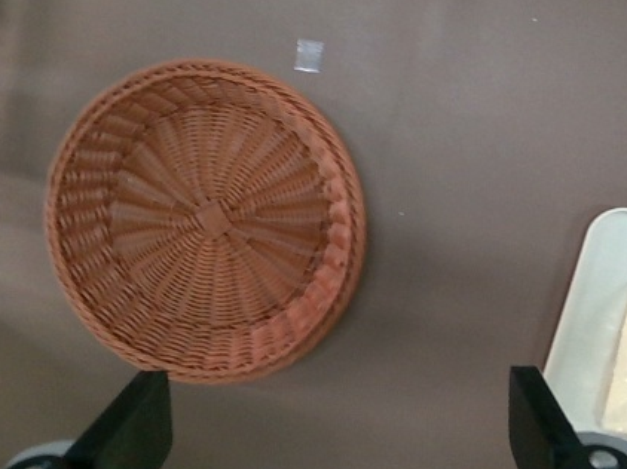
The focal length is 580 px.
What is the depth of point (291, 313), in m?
0.541
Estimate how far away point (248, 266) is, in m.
0.557
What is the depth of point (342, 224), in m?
0.521
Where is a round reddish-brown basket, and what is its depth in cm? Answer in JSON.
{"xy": [204, 215], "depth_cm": 55.9}
